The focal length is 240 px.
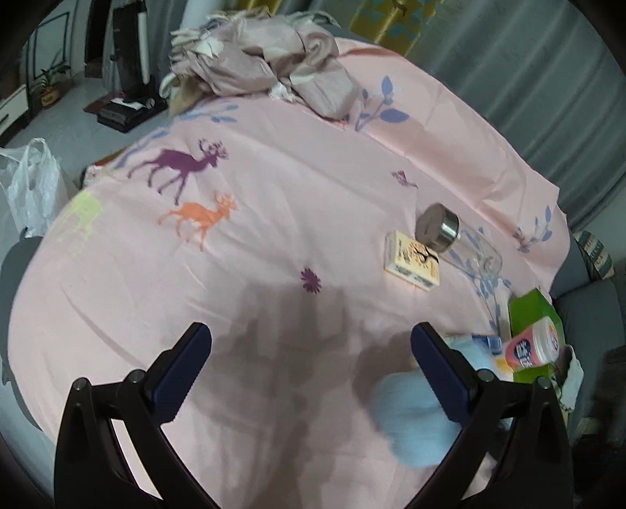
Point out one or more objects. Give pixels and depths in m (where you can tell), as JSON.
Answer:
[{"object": "pink deer-print sheet", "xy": [274, 204], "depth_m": 0.254}, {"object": "small cream box", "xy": [412, 261], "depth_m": 0.260}, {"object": "steel-capped glass bottle", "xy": [450, 235]}]

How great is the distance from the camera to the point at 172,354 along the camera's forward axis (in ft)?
0.249

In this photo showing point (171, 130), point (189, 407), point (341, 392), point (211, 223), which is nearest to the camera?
point (189, 407)

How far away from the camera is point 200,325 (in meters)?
0.098

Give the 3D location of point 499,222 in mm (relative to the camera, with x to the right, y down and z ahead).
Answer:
(515, -92, 514)

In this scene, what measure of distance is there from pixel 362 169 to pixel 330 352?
28.1cm

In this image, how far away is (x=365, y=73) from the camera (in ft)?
1.321

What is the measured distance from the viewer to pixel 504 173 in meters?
0.453

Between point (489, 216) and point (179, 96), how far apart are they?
82.7 centimetres

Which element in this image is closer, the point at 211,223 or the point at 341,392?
the point at 341,392

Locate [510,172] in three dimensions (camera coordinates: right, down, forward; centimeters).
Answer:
(52.5, -22.4, 44.9)

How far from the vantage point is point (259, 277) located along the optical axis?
206mm

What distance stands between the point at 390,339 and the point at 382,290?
0.179ft

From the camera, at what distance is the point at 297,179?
0.287 metres

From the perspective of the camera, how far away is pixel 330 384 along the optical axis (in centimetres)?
18.0

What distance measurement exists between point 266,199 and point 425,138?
1.395 feet

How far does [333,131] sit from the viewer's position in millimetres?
392

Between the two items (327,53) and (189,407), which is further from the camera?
(327,53)
